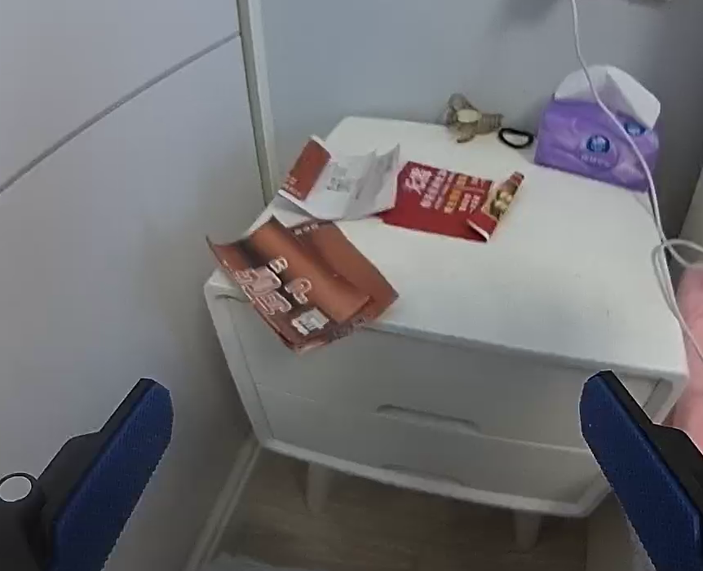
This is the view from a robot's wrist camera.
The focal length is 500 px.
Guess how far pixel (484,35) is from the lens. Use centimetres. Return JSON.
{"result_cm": 48.5}

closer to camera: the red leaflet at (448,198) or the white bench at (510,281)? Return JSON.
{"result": "white bench"}

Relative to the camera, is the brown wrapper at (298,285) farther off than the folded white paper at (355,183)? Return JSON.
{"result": false}

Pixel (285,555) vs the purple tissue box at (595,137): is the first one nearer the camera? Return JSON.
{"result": false}

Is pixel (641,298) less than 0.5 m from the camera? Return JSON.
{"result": true}

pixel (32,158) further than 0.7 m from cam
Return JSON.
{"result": false}

